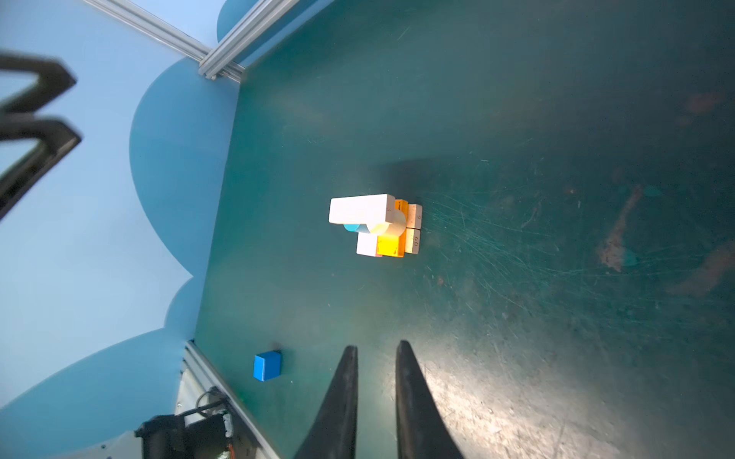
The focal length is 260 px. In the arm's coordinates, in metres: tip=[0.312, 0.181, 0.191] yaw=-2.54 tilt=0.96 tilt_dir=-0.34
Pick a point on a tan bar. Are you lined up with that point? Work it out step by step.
Tan bar: pixel (360, 209)
Where the gripper would land, going straight down: (497, 312)
Offset right in the picture ≈ -0.094 m
Offset up in the picture ≈ 0.090 m
Picture right, in the arm's axes = (cos(yaw), sin(yaw)) = (cos(-2.54), sin(-2.54)) = (-0.824, -0.566)
Picture up, in the arm's axes = (-sin(yaw), cos(yaw)) = (0.566, -0.824)
Move = offset right × picture right + offset up × picture up = -0.094 × (-0.824, -0.566) + 0.090 × (0.566, -0.824) = (0.128, -0.021) m
Target = tip + move = (0.312, 0.181) + (0.128, -0.021) = (0.440, 0.160) m
Length of the move = √(0.128² + (-0.021)²) = 0.130 m
Lined up (within 0.02 m)? 0.130 ≥ 0.02, so no
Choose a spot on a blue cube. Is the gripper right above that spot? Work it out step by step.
Blue cube: pixel (267, 365)
Where the gripper would land, going straight down: (497, 312)
Offset right in the picture ≈ -0.338 m
Offset up in the picture ≈ -0.091 m
Picture right, in the arm's axes = (cos(yaw), sin(yaw)) = (cos(-2.54), sin(-2.54)) = (-0.824, -0.566)
Picture up, in the arm's axes = (-sin(yaw), cos(yaw)) = (0.566, -0.824)
Move = offset right × picture right + offset up × picture up = -0.338 × (-0.824, -0.566) + (-0.091) × (0.566, -0.824) = (0.227, 0.266) m
Target = tip + move = (0.312, 0.181) + (0.227, 0.266) = (0.539, 0.447) m
Length of the move = √(0.227² + 0.266²) = 0.350 m
Lined up (within 0.02 m)? 0.350 ≥ 0.02, so no
